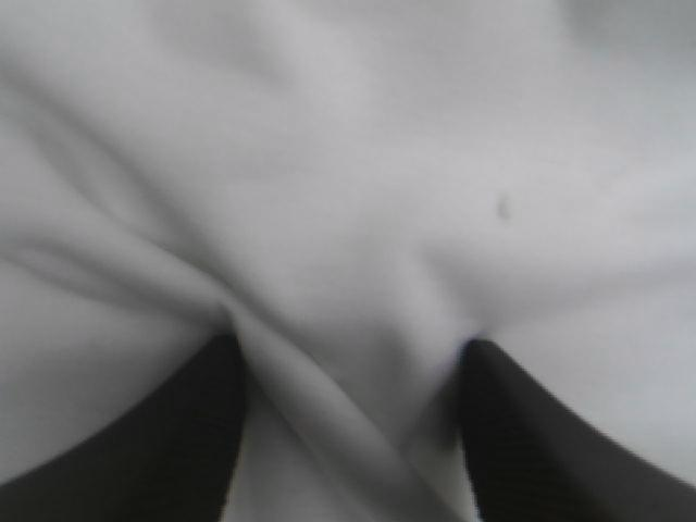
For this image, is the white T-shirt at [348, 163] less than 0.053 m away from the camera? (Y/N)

N

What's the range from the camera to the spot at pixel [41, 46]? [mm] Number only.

101

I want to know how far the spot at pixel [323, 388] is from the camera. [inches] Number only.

4.6

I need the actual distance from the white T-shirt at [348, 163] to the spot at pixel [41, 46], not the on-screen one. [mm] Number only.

61

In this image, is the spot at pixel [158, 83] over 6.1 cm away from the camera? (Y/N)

Y

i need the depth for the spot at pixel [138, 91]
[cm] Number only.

10.3

